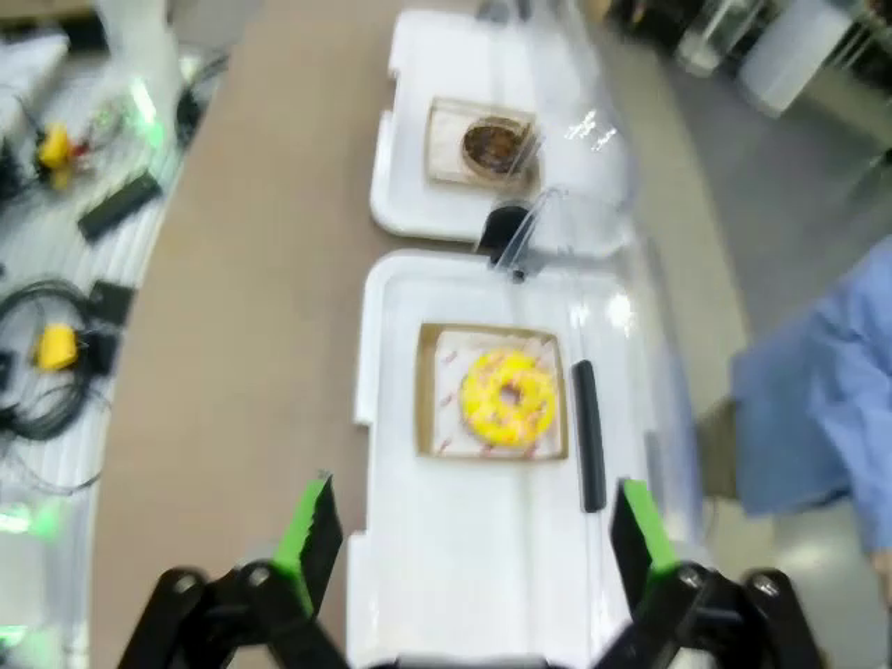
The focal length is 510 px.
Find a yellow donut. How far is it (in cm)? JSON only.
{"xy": [512, 421], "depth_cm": 45.7}
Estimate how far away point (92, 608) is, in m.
0.347
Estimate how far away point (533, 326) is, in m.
0.530
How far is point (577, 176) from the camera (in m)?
0.414
